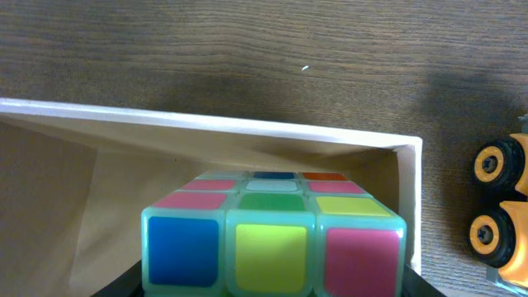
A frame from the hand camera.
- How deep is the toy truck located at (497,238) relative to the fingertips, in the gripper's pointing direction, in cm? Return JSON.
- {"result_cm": 4.3}
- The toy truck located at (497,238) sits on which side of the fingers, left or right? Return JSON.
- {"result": "right"}
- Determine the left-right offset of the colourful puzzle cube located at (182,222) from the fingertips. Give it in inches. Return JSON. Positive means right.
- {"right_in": -0.6}
